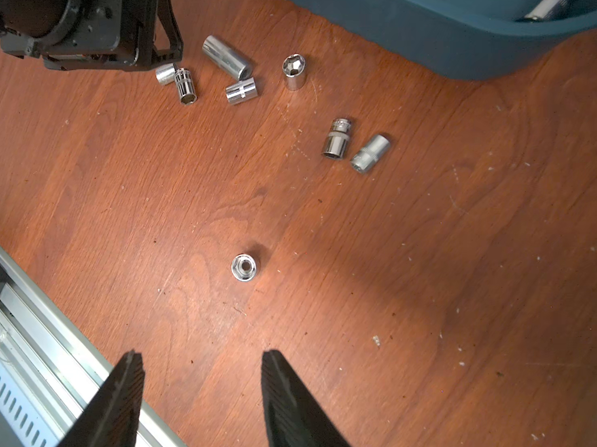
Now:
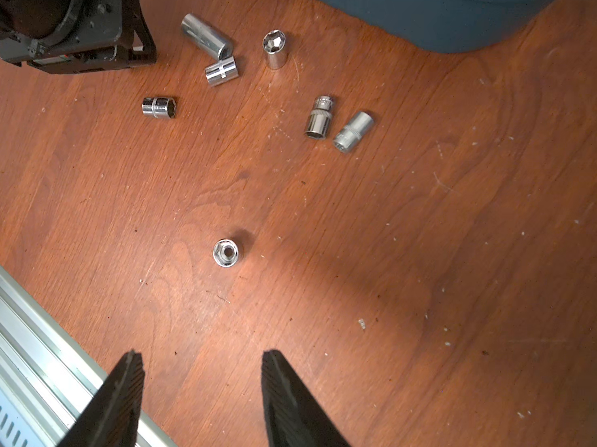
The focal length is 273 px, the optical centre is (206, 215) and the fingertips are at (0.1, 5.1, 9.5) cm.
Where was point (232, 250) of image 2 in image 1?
[250, 264]
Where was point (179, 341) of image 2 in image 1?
[195, 350]
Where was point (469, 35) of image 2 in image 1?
[485, 66]
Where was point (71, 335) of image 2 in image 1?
[89, 340]
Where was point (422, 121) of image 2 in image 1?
[438, 145]
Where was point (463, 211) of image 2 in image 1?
[479, 234]
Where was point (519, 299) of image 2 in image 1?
[534, 322]
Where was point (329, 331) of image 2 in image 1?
[343, 346]
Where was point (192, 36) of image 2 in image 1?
[213, 57]
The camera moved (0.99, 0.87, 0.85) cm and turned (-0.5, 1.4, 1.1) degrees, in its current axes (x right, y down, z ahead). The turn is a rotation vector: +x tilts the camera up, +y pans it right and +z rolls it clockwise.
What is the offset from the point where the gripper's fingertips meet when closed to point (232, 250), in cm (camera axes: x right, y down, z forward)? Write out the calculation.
In image 1: (250, 264)
Lens distortion: small
With the camera's turn undone = (250, 264) rotated by (0.5, -1.4, -1.1) degrees = (244, 261)
Parallax in x = 244 - 232 = 12 px
Pixels from centre = 244 - 206 = 38 px
Depth = (focal length * move right - pixels from centre * move ahead) / parallax = (273 * 0.99 - 38 * 0.85) / 12 = (270.27 - 32.3) / 12 = 237.97 / 12 = 19.8 cm
Right of the camera = (x - centre x) * depth / focal length = (232 - 206) * 19.8 / 273 = 1.9 cm
Down from the camera = (y - centre y) * depth / focal length = (250 - 215) * 19.8 / 273 = 2.5 cm
From the fingertips = (right, down, depth) - fingertips = (1.9, 2.5, 19.8) - (0.1, 5.1, 9.5) = (1.8, -2.6, 10.3) cm
Between the fingers? no
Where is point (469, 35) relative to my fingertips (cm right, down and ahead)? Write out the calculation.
In image 1: (485, 66)
Lens distortion: small
With the camera's turn undone = (485, 66) rotated by (0.5, -1.4, -1.1) degrees = (470, 61)
Parallax in y = 61 - 35 = 26 px
Pixels from centre = 61 - 215 = -154 px
Depth = (focal length * move down - pixels from centre * move ahead) / parallax = (273 * 0.87 - (-154) * 0.85) / 26 = (237.51 - (-130.9)) / 26 = 368.41 / 26 = 14.2 cm
Right of the camera ≈ 13.8 cm
Down from the camera ≈ -8.8 cm
From the fingertips = (right, down, depth) - fingertips = (13.8, -8.8, 14.2) - (0.1, 5.1, 9.5) = (13.7, -13.9, 4.7) cm
Between the fingers? no
